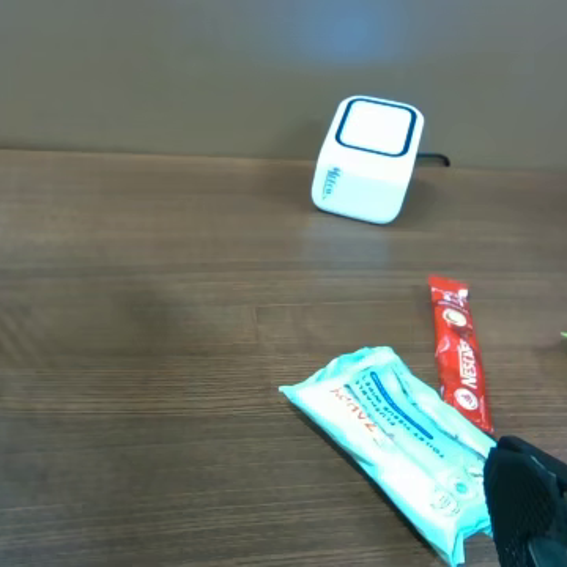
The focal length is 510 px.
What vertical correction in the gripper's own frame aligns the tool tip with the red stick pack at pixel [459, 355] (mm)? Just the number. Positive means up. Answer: -124
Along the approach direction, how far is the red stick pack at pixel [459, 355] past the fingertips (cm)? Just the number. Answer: 22
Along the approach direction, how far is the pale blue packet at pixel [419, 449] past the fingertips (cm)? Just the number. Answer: 13
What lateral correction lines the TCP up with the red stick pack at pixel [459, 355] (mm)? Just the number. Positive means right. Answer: +153
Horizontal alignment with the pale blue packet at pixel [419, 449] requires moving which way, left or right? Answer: right
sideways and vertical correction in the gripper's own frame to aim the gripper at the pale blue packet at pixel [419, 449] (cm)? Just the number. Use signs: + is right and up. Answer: [+10, -12]
